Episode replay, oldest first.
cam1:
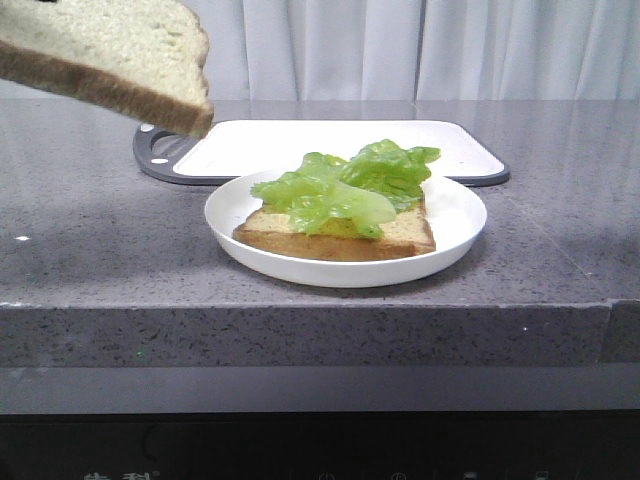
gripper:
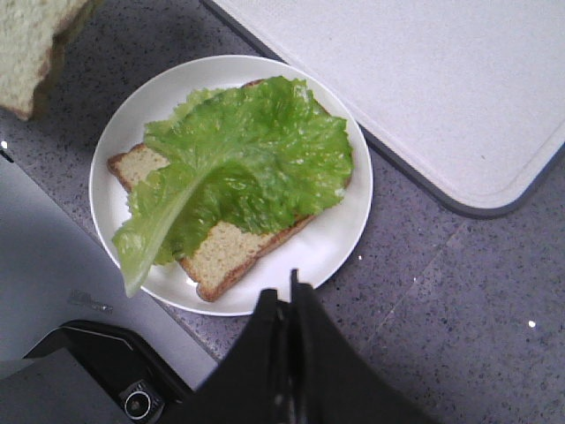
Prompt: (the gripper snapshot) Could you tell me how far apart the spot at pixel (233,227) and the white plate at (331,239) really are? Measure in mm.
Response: 65 mm.

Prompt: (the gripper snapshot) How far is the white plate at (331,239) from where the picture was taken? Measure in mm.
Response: 285 mm.

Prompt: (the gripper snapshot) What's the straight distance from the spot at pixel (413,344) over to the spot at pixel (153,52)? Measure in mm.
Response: 280 mm.

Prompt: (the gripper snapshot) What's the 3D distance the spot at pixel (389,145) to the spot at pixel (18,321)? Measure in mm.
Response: 1093 mm.

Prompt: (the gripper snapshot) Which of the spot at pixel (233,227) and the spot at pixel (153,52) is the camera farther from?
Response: The spot at pixel (153,52).

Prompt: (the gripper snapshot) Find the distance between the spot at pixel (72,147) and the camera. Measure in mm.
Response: 308 mm.

